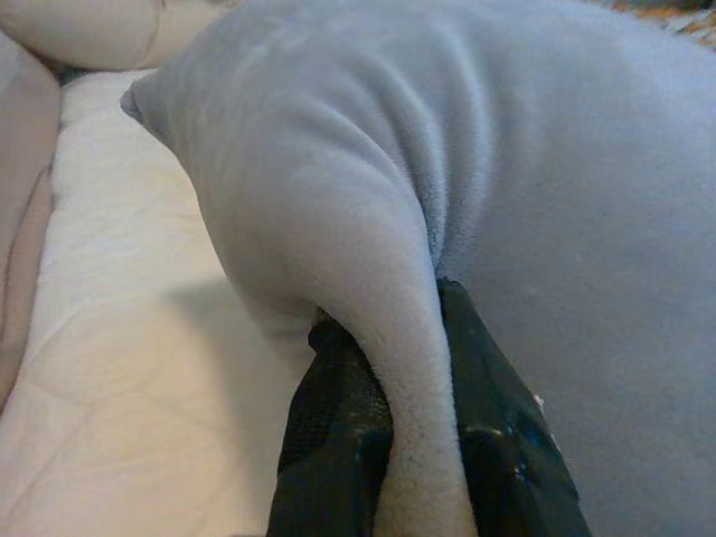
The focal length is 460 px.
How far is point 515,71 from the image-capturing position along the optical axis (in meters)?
0.110

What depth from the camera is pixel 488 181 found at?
0.103 m

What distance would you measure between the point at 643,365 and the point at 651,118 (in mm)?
58

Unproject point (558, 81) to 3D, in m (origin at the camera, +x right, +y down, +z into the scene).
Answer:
(0.048, -0.046, 0.109)

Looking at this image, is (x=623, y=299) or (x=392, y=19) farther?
(x=392, y=19)

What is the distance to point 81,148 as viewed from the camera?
641mm

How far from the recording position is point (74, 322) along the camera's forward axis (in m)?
0.381

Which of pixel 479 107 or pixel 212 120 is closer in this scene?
pixel 479 107

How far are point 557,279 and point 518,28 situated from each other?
6.8 cm

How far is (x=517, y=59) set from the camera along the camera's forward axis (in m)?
0.112

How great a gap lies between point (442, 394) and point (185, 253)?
0.427 meters

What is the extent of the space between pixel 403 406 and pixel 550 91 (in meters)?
0.087

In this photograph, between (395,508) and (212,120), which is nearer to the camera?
(395,508)

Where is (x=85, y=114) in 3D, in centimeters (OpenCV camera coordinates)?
(-44.9, -25.4, 73.9)

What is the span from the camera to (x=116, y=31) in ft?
2.849

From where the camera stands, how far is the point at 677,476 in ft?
0.260

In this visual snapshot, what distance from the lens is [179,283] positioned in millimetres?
411

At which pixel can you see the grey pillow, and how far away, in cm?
(403,368), 6.2 cm
